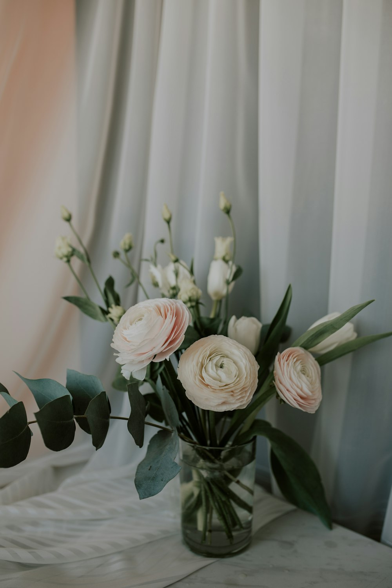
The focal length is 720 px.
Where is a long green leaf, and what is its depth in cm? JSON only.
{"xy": [328, 327], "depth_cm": 79.2}
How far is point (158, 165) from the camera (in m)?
0.991
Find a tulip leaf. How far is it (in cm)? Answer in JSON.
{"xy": [294, 471], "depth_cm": 86.4}
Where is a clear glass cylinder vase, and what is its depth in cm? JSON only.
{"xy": [217, 497], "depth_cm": 82.2}
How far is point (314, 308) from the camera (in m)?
0.921
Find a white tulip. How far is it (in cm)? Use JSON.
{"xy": [335, 336], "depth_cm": 82.8}
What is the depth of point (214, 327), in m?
0.860
